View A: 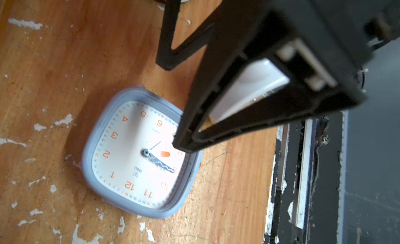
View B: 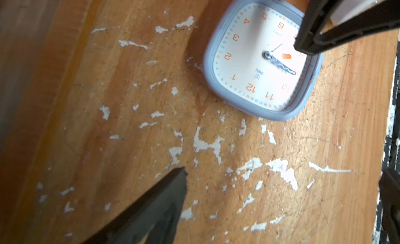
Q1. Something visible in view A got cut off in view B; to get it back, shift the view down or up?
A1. Up.

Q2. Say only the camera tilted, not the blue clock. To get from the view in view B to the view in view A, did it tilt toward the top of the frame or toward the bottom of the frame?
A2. Toward the top of the frame.

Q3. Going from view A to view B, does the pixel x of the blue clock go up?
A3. Yes.

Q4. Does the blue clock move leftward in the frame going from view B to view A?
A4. Yes.

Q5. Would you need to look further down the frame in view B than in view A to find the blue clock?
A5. No.

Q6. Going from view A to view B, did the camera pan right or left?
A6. Left.

